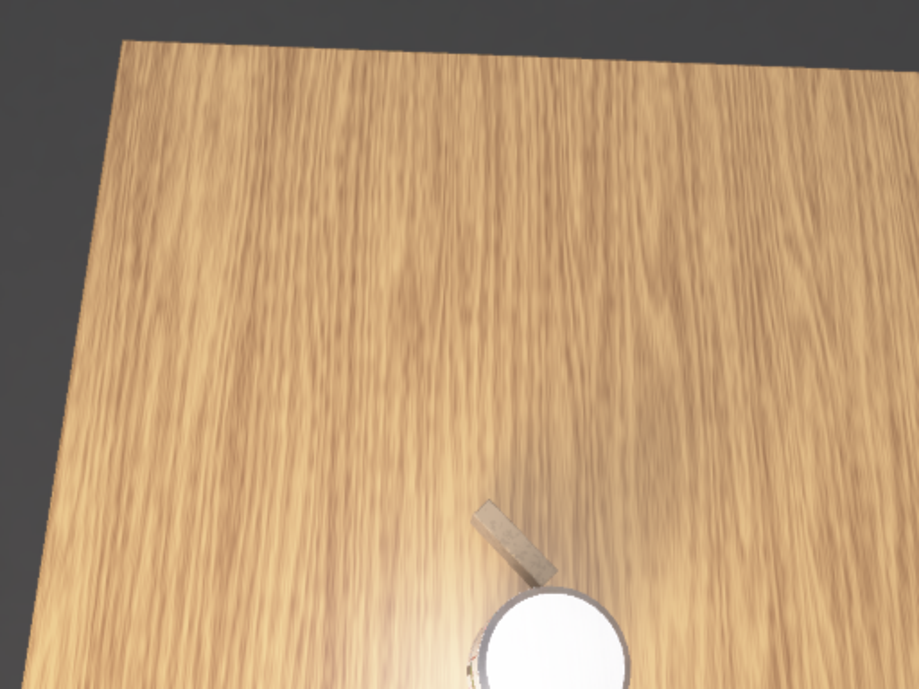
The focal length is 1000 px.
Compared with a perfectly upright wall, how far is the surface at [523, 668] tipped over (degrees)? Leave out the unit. 90
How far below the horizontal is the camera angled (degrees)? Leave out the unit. 70
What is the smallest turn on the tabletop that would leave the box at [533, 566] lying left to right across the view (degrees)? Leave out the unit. 46
